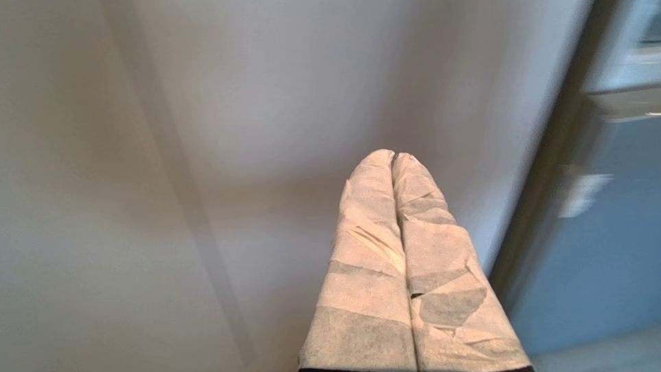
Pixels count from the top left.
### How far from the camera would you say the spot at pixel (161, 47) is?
48.9 cm from the camera.

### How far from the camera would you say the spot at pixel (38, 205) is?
61.7 cm from the camera.

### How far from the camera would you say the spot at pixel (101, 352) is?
93.2 cm from the camera.

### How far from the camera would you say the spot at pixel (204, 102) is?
54.5 cm from the camera.

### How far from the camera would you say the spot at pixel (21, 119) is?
52.2 cm from the camera.

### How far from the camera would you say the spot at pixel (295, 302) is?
92.3 cm from the camera.

